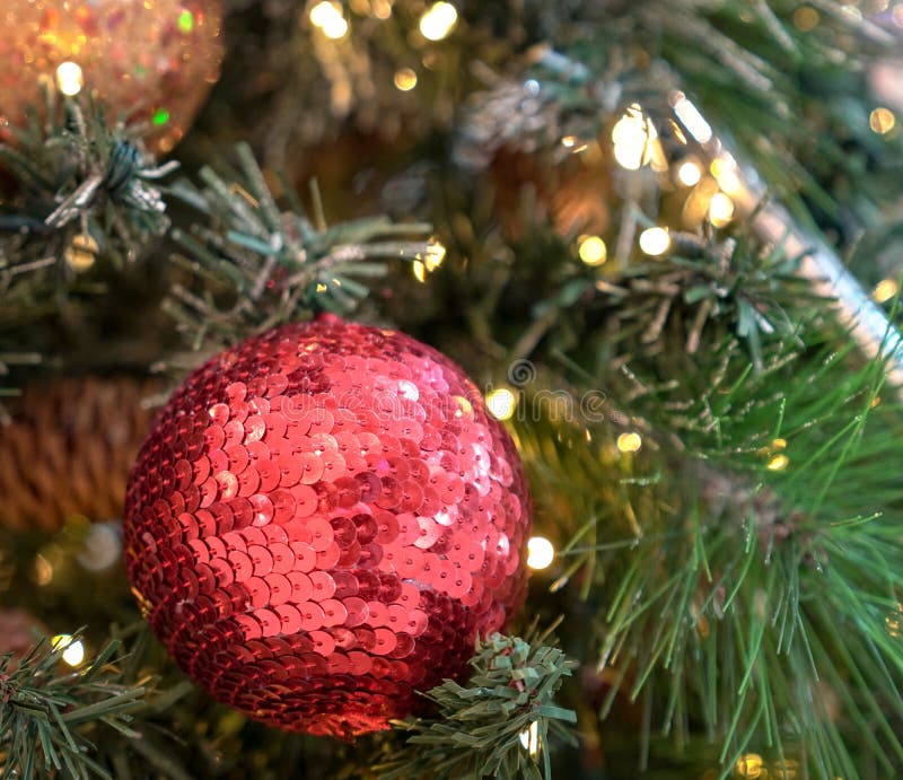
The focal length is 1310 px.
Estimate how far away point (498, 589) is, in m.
0.30
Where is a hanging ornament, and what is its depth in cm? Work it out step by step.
Pixel: (327, 525)
Endpoints: (256, 718), (399, 335)
Apparent size = sqrt((399 - 256)^2 + (718 - 335)^2) = 409 px
True size ≈ 9.3 cm
Distance from the camera = focal length * true size / apparent size = 1310 * 9.3 / 409 = 29.8 cm
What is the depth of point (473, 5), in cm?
42.3
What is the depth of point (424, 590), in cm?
29.4
